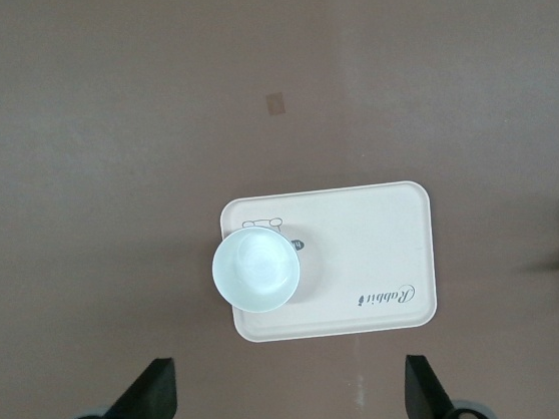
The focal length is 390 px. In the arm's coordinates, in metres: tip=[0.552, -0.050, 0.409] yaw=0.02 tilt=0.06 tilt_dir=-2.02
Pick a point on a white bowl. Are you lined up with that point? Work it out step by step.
White bowl: at (256, 265)
Spot straight below the gripper: (317, 220)
Gap right in the image ≈ -0.088 m
Gap up in the image ≈ -0.062 m
Image right, in the arm's axes = (cos(yaw), sin(yaw)) = (cos(0.02), sin(0.02)) = (1.000, 0.020)
Image up, in the arm's axes = (-sin(yaw), cos(yaw)) = (-0.020, 1.000)
Move = gap right × image right + gap up × image up = -0.088 × (1.000, 0.020) + (-0.062) × (-0.020, 1.000) = (-0.087, -0.064) m
Target = tip + move = (0.552, -0.050) + (-0.087, -0.064) = (0.465, -0.114) m
Length of the move = √((-0.087)² + (-0.064)²) = 0.108 m
Lined up (within 0.02 m)? 0.108 ≥ 0.02, so no
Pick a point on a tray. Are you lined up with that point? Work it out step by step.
Tray: at (364, 237)
Spot straight below the gripper: (317, 220)
Gap right in the image ≈ 0.069 m
Gap up in the image ≈ -0.026 m
Image right, in the arm's axes = (cos(yaw), sin(yaw)) = (cos(0.02), sin(0.02)) = (1.000, 0.020)
Image up, in the arm's axes = (-sin(yaw), cos(yaw)) = (-0.020, 1.000)
Move = gap right × image right + gap up × image up = 0.069 × (1.000, 0.020) + (-0.026) × (-0.020, 1.000) = (0.070, -0.025) m
Target = tip + move = (0.552, -0.050) + (0.070, -0.025) = (0.622, -0.075) m
Length of the move = √(0.070² + (-0.025)²) = 0.074 m
Lined up (within 0.02 m)? 0.074 ≥ 0.02, so no
